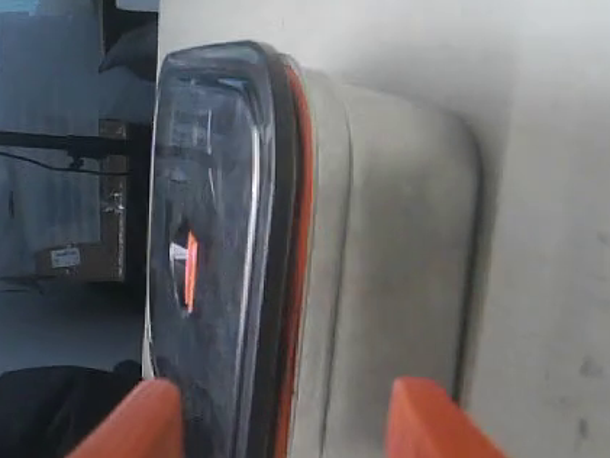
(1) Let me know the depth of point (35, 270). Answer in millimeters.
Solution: 1970 millimeters
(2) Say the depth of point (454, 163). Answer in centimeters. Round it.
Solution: 21 centimeters
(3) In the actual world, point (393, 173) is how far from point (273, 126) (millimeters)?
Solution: 37 millimeters
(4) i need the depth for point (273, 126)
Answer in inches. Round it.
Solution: 7 inches
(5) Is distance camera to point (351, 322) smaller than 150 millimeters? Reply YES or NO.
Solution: NO
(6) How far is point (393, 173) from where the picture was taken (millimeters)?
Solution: 197 millimeters
